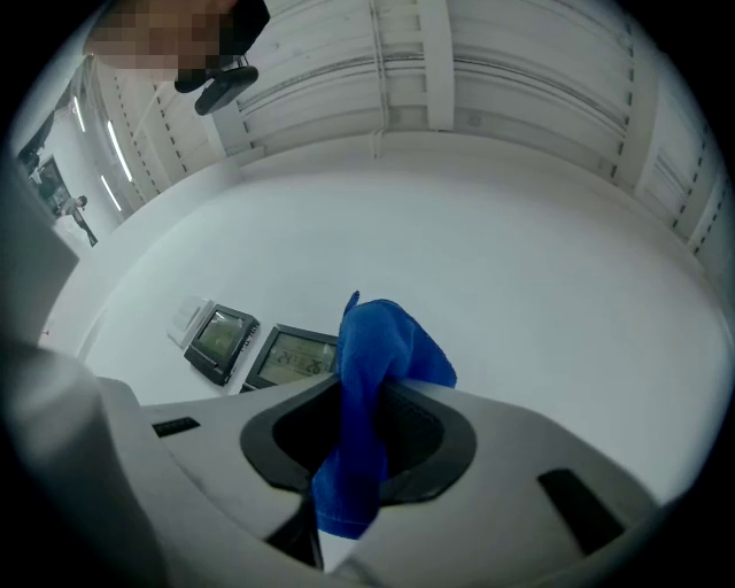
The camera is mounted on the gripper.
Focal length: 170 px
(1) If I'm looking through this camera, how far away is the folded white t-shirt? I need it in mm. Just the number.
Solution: Not found
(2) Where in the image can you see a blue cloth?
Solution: [370, 380]
